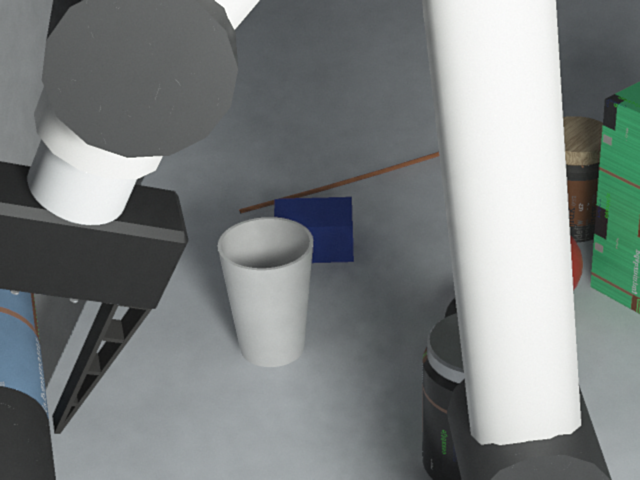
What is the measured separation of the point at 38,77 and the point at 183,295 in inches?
12.66

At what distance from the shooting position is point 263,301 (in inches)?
51.83

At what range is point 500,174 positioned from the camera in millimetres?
825

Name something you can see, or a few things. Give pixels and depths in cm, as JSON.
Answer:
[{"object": "cup", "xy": [268, 291], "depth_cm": 130.9}]

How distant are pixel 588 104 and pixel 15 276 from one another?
3.454ft

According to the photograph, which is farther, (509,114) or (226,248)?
(226,248)

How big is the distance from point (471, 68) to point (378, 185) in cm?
82.8

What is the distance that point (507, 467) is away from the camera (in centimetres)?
92.3

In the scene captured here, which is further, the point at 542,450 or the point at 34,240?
the point at 542,450

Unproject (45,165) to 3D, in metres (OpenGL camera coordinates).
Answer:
(-0.143, 0.039, -0.793)

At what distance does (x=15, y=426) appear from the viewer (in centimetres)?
90.2

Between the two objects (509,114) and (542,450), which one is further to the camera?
(542,450)

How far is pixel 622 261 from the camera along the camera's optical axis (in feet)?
4.60

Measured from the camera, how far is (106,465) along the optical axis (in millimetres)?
1265

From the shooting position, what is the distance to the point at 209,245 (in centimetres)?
153.5

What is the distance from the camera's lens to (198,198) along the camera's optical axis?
1.61m

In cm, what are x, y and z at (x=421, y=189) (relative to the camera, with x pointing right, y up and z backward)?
(10.7, 5.3, -161.0)

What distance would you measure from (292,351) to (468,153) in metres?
0.57
